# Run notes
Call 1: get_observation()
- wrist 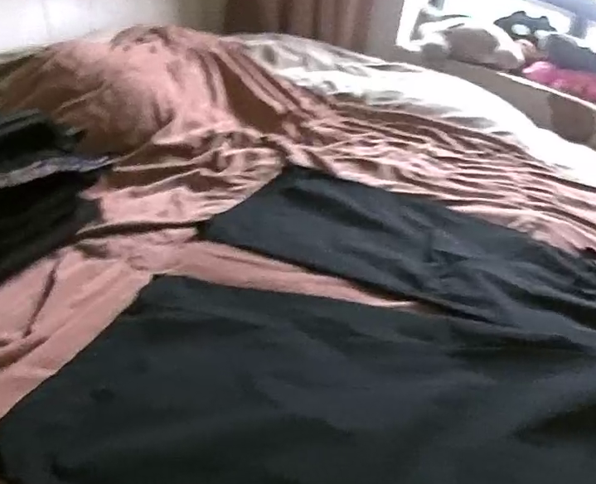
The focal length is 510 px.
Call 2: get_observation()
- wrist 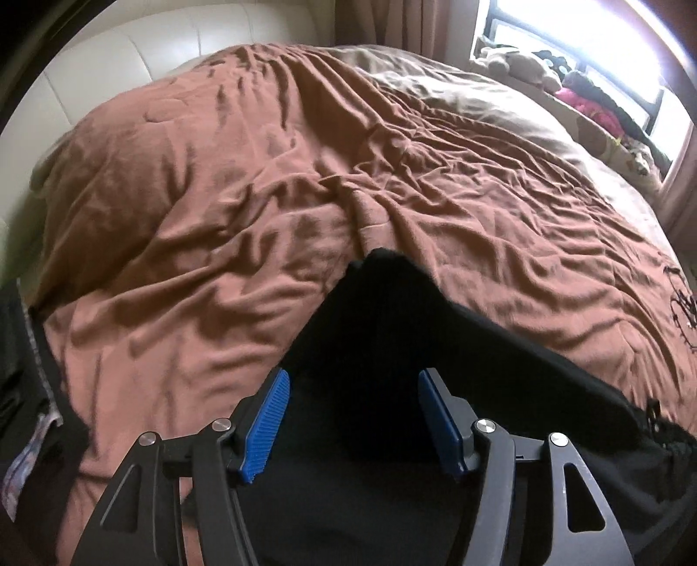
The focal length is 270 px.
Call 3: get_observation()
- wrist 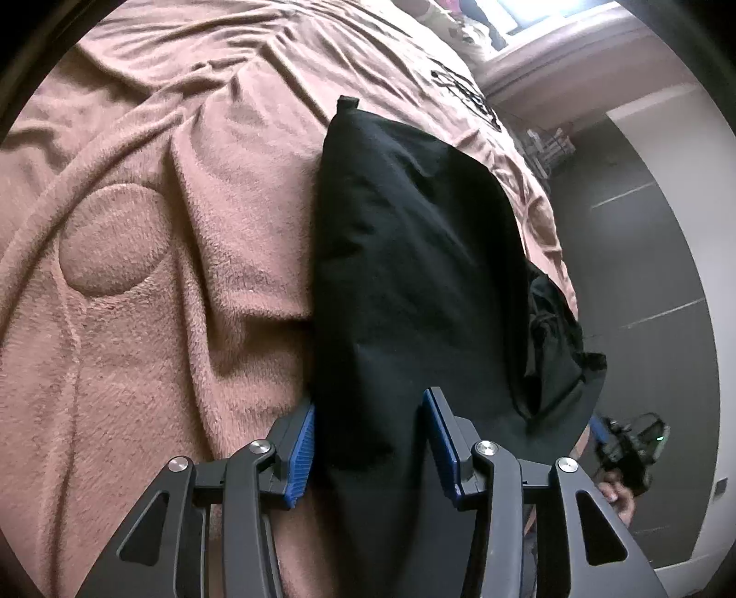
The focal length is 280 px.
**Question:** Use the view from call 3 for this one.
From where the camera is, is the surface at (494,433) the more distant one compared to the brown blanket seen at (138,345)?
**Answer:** Yes.

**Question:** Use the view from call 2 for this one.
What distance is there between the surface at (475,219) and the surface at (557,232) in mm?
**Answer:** Somewhere around 162 millimetres.

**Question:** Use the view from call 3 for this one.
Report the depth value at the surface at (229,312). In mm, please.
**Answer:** Depth: 97 millimetres.

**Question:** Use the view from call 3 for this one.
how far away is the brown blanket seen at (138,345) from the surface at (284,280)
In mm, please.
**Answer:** ~68 millimetres

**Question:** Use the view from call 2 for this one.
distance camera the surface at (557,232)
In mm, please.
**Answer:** It's roughly 292 millimetres from the lens.

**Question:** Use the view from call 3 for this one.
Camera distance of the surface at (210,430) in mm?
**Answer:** About 83 millimetres.

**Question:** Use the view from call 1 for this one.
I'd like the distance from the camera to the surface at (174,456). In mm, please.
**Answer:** Approximately 234 millimetres.

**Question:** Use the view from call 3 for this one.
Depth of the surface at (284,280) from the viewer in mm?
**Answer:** The depth is 119 millimetres.

